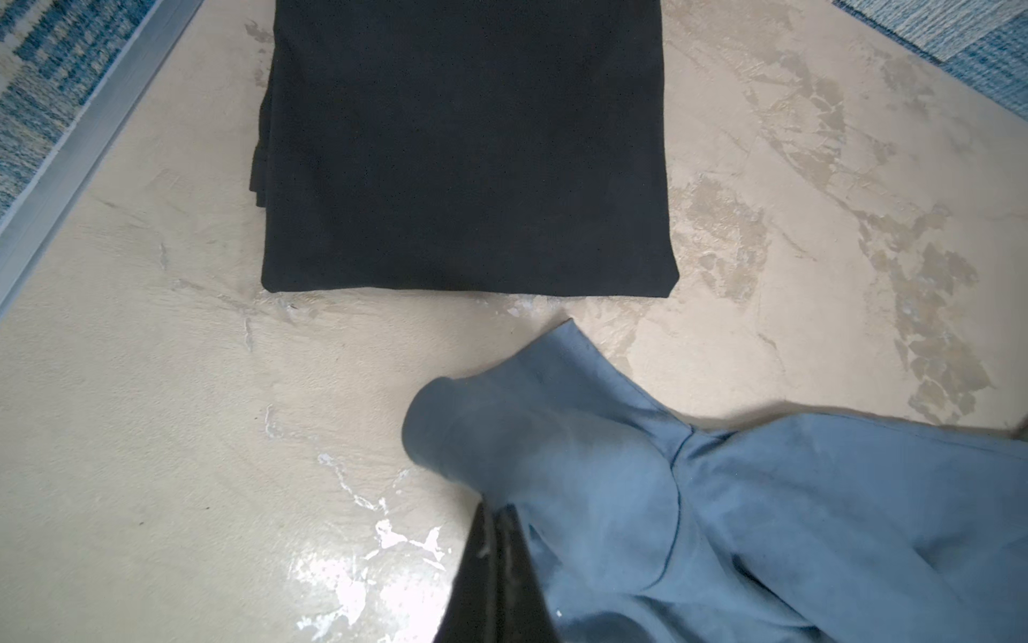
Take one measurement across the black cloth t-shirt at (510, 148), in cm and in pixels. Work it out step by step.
True size ≈ 25.8 cm
Endpoints: (257, 148), (663, 148)
Size in pixels = 663 - 257 = 406 px
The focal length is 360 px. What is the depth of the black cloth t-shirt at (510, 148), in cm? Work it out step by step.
Depth = focal length × true size / size in pixels = 360 × 25.8 / 406 = 22.9 cm
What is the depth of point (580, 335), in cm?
23.7
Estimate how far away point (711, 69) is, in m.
0.297
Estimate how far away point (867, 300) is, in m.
0.292
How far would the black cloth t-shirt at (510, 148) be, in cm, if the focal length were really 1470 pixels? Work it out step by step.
Depth = focal length × true size / size in pixels = 1470 × 25.8 / 406 = 93.4 cm
